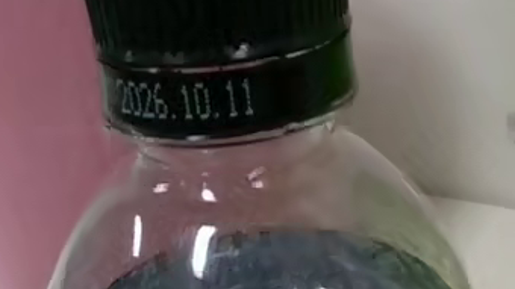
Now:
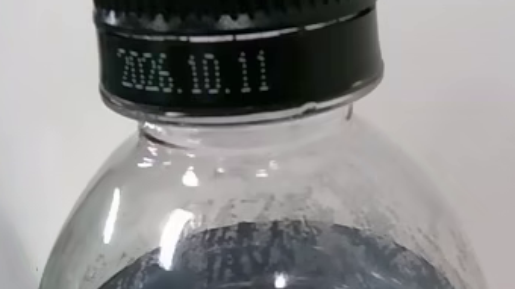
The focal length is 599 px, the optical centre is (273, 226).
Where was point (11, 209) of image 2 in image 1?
out of view
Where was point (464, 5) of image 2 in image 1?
out of view
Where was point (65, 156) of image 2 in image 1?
out of view
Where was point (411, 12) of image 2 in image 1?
out of view
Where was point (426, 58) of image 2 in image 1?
out of view
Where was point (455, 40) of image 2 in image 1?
out of view
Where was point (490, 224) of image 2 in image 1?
out of view
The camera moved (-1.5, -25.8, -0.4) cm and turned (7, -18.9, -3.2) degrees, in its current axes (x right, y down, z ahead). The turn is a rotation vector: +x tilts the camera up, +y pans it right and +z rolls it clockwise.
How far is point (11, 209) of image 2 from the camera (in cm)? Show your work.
Match in image 1: out of view, so can't triangulate
Depth by eye ≈ 79.2 cm
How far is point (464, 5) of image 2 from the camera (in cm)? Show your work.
Match in image 1: out of view, so can't triangulate
Depth by eye ≈ 24.2 cm
